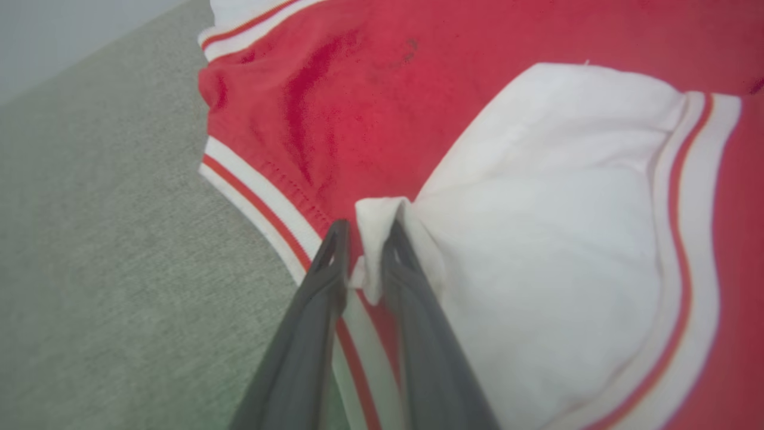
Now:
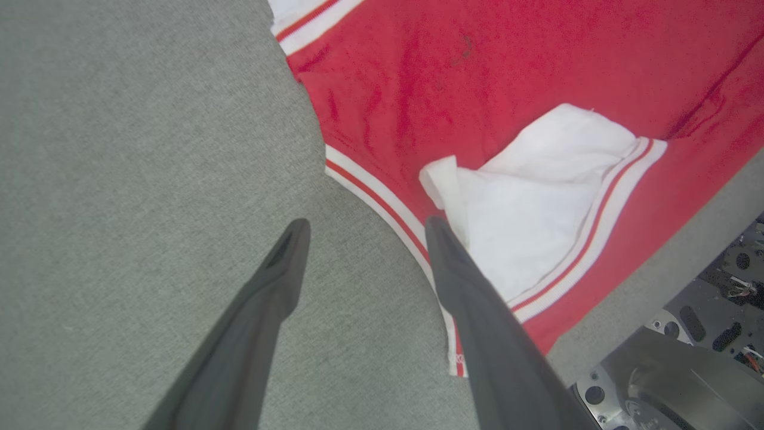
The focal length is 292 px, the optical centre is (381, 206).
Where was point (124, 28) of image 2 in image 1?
[121, 116]
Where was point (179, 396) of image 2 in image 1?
on the gripper
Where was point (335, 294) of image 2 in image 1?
out of view
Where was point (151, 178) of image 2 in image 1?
[71, 304]
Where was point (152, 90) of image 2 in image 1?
[120, 184]
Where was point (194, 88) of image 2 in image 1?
[168, 183]
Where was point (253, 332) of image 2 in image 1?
on the gripper
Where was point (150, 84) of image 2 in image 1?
[120, 177]
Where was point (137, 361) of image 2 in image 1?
out of view
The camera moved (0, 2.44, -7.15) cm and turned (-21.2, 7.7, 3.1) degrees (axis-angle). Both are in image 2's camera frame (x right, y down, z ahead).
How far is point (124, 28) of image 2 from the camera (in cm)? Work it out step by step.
Same point in image 1: (121, 116)
Lens distortion: too large to triangulate
Depth: about 18.1 cm
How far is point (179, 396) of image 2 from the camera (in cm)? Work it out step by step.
Same point in image 1: it moves with the camera, so can't triangulate
Depth: about 5.0 cm
